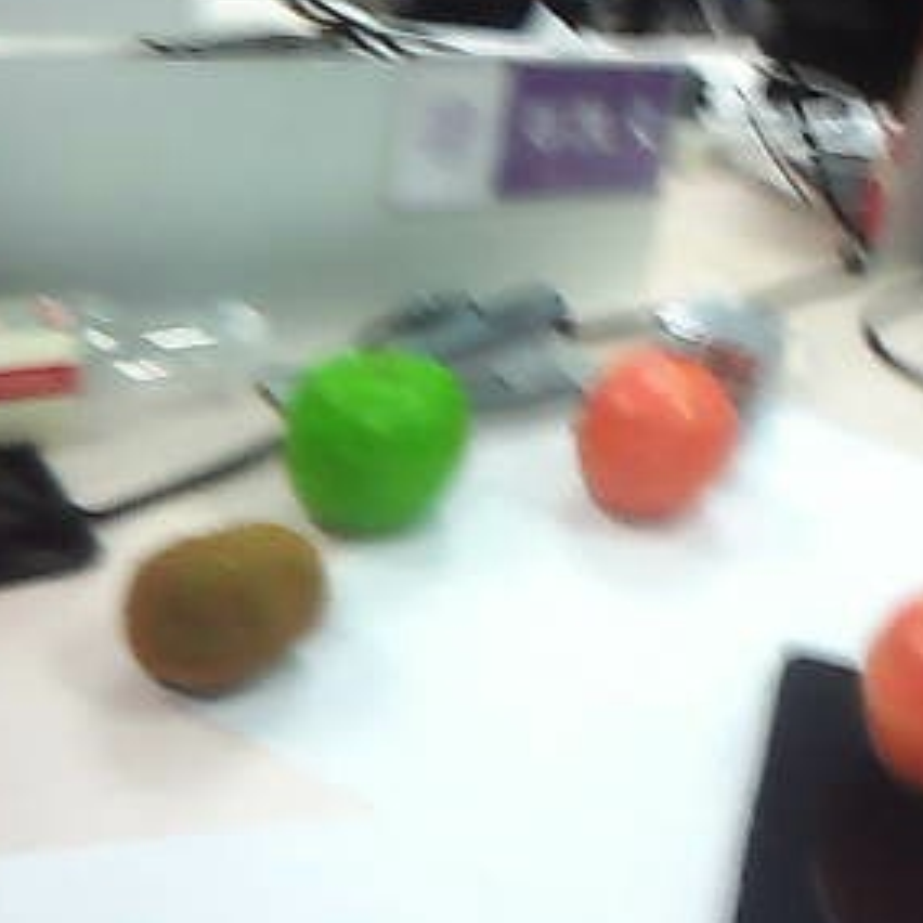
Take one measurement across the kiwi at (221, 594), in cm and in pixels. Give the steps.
Actual size: about 5.2 cm
Opposite edges: (193, 538), (260, 671)
Apparent size = sqrt((260 - 193)^2 + (671 - 538)^2) = 149 px
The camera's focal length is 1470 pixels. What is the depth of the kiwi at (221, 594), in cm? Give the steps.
Distance from the camera = focal length * actual size / apparent size = 1470 * 5.2 / 149 = 51.3 cm
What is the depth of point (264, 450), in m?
0.677
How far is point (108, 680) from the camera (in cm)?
52.3
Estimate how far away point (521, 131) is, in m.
0.796
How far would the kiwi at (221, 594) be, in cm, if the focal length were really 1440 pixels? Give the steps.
Distance from the camera = focal length * actual size / apparent size = 1440 * 5.2 / 149 = 50.3 cm
